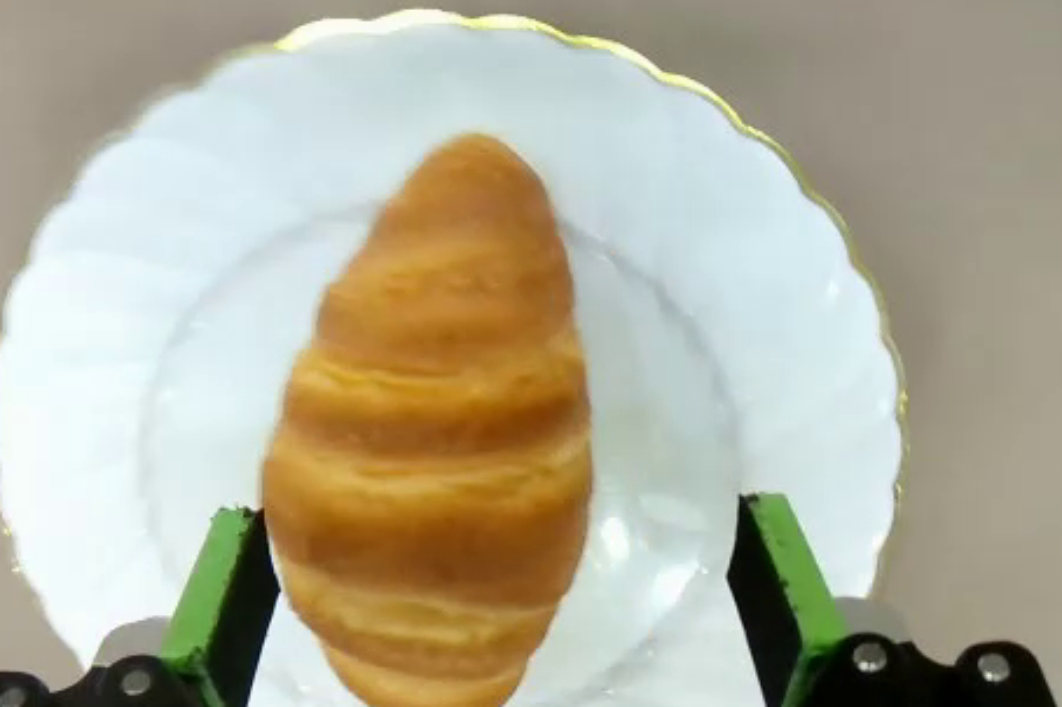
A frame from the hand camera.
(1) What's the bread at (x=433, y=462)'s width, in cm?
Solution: Approx. 6.3 cm
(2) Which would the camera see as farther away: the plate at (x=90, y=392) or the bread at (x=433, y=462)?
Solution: The plate
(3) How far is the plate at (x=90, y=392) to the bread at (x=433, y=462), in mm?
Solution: Approx. 92 mm
